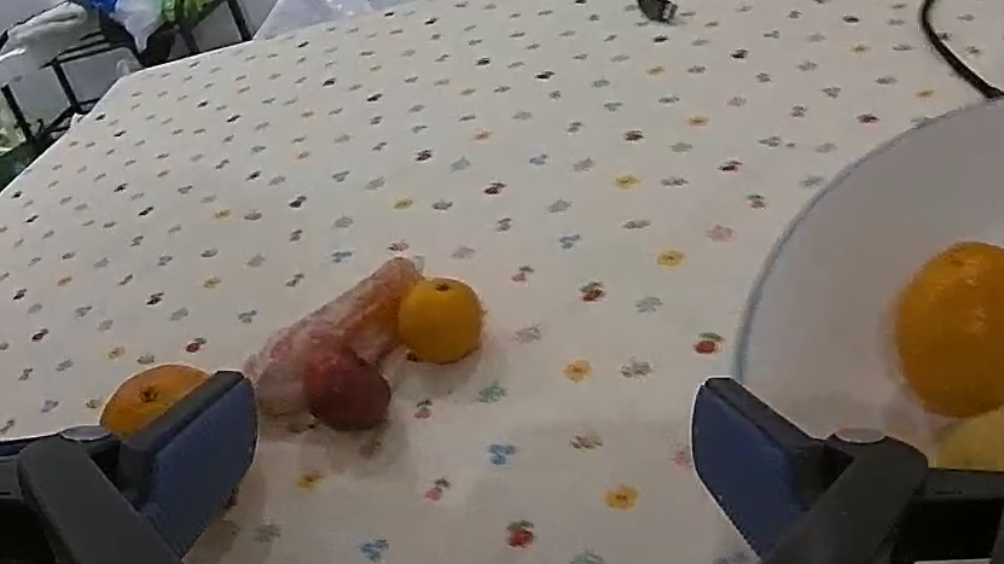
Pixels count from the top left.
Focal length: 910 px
Operator: left or right: which way does the small yellow citrus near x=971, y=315 go to reach the red fruit near x=347, y=391?
Robot: Left.
Operator: In the robot's view, is the red fruit near x=347, y=391 wider than 0.6 in?
Robot: Yes.
